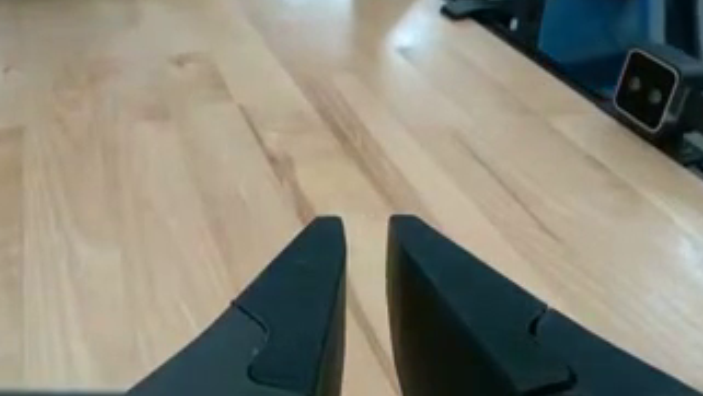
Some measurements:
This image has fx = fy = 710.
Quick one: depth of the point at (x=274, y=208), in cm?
about 38.3 centimetres
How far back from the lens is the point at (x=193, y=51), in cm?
about 54.2 centimetres
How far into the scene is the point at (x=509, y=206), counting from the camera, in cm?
about 39.4 centimetres
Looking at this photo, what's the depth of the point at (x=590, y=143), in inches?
about 17.8 inches
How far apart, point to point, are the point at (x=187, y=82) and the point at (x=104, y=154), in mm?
about 102 millimetres
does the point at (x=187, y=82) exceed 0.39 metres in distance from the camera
yes
